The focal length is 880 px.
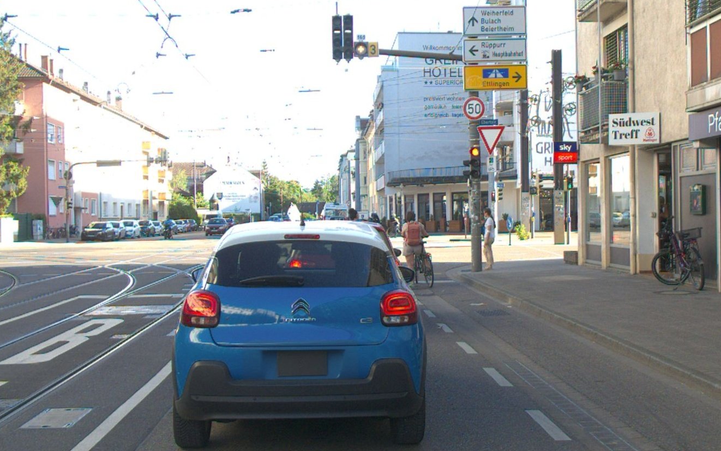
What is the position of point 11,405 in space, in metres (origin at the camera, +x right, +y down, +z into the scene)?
(-2.88, 1.42, 7.41)

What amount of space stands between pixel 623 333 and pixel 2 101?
187ft

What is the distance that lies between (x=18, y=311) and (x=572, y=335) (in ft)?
29.9

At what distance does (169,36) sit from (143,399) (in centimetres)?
1326

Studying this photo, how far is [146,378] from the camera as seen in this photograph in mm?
8683

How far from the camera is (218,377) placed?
5.52 metres

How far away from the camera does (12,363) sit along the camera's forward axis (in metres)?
9.51

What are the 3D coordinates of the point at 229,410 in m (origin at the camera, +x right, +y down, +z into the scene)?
(-0.80, 1.08, 5.47)

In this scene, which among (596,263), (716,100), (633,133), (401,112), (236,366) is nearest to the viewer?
(236,366)

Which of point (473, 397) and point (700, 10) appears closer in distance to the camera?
point (473, 397)

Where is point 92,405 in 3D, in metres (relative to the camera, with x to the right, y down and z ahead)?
(-2.21, 1.41, 7.39)

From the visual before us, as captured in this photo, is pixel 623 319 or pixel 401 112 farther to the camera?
pixel 401 112

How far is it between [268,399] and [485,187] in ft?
208

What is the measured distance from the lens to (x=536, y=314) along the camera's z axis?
13.9 meters

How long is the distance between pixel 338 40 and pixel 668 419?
17613 millimetres

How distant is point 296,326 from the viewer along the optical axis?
5574 mm

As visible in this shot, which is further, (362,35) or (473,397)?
(362,35)

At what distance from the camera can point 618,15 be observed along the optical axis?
1985 cm

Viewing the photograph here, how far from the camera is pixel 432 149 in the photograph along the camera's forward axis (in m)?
74.0

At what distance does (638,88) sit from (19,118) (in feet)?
179

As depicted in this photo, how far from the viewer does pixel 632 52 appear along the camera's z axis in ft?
61.5

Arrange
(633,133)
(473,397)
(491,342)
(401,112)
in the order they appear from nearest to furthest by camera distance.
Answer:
(473,397) → (491,342) → (633,133) → (401,112)

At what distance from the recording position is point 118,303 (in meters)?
16.0
